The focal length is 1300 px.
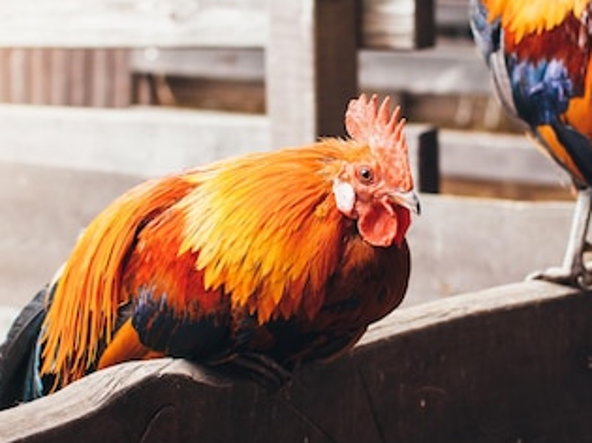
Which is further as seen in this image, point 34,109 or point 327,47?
point 34,109

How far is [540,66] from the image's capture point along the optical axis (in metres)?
2.25

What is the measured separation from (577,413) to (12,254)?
1.57m

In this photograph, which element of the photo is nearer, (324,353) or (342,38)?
(324,353)

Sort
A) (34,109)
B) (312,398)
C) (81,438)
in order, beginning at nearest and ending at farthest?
(81,438)
(312,398)
(34,109)

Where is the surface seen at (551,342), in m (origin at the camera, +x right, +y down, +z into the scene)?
(0.34, 0.16, 1.71)

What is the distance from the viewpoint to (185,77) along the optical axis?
10869mm

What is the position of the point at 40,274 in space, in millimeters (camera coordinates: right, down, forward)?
(-552, 116, 2886)

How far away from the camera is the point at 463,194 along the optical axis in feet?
27.5

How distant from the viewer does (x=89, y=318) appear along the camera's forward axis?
1639mm

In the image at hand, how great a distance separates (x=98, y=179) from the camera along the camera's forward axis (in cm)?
271

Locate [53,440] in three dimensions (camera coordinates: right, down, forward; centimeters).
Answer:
(-21, 19, 114)

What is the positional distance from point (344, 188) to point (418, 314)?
7.9 inches

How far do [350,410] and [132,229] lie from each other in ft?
1.23

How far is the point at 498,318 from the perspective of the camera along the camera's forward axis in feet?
5.38

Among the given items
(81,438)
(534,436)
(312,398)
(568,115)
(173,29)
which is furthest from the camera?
(173,29)

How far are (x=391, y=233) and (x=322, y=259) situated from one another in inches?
3.3

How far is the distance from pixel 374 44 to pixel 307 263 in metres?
1.04

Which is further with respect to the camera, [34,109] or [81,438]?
[34,109]

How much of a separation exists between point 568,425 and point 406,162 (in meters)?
0.46

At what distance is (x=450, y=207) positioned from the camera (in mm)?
2484

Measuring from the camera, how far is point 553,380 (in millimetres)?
1705

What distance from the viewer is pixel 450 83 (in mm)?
7209
